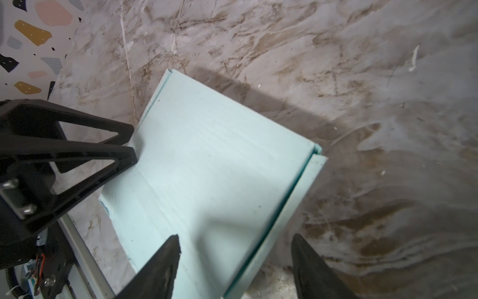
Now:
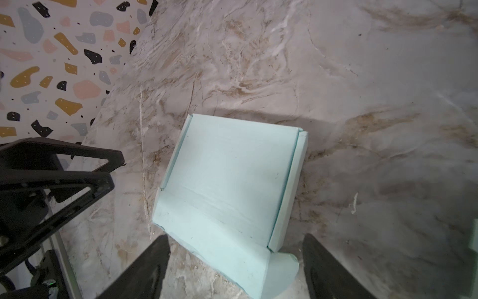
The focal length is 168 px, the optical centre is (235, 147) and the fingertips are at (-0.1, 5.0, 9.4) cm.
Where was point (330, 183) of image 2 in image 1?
[379, 42]
